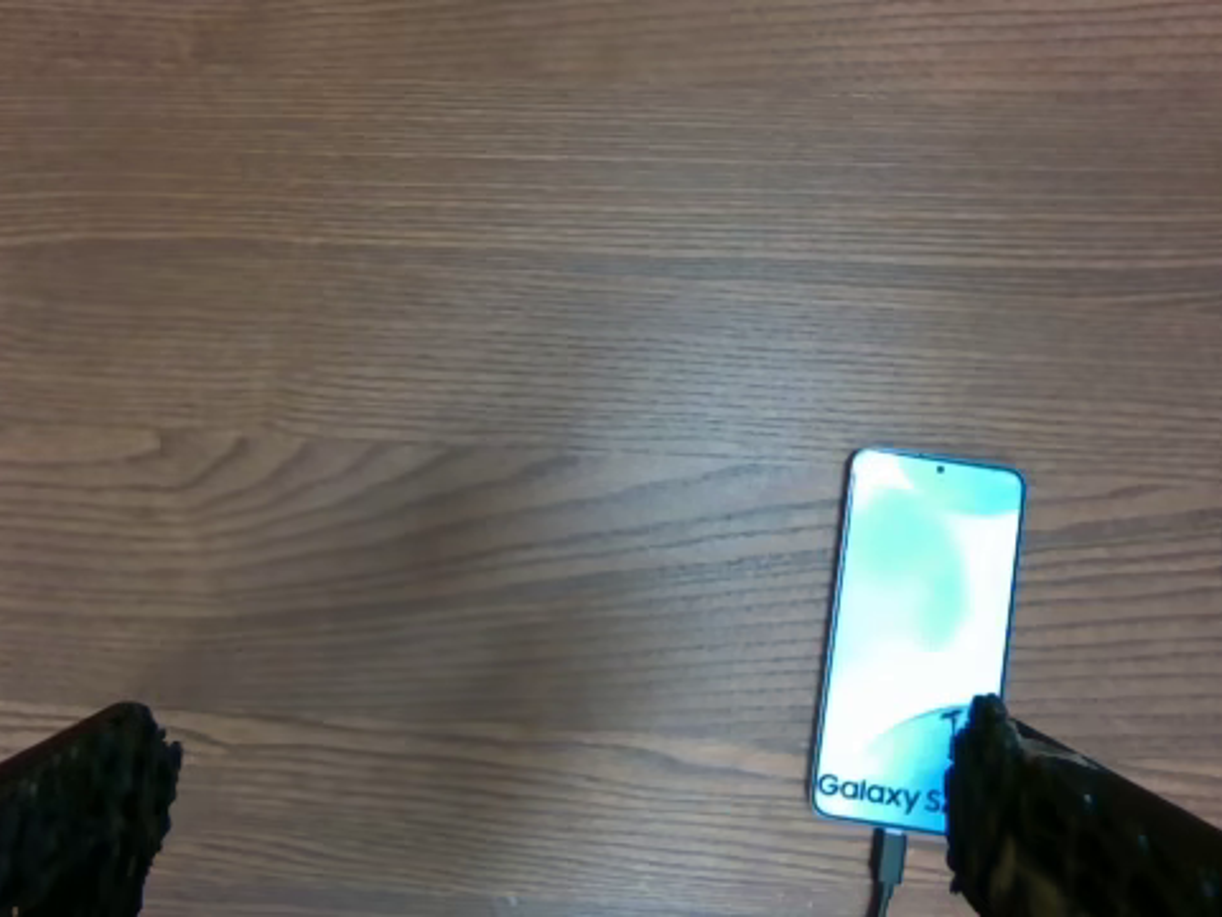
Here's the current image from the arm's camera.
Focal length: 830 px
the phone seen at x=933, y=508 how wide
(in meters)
0.076 m
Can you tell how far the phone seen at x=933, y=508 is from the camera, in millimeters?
355 mm
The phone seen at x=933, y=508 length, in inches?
6.2 in
